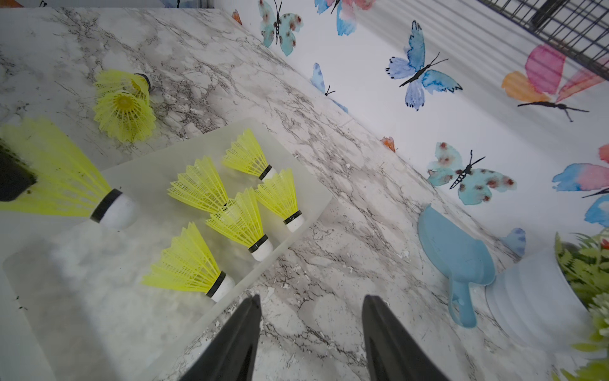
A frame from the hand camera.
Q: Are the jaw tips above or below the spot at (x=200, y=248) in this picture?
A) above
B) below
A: B
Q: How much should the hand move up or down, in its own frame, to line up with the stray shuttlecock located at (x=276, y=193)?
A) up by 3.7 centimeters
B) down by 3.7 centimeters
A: B
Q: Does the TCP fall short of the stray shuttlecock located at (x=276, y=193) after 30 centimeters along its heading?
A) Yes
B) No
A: B
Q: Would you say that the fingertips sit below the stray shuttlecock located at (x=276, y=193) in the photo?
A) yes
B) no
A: A
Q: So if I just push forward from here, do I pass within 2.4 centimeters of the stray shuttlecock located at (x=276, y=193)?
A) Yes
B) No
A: B
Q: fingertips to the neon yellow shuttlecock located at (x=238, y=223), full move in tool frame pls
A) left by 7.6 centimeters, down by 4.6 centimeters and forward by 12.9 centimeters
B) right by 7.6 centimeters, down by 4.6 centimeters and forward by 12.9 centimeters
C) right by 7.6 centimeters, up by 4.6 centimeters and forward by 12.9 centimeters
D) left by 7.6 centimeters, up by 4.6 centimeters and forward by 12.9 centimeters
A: A
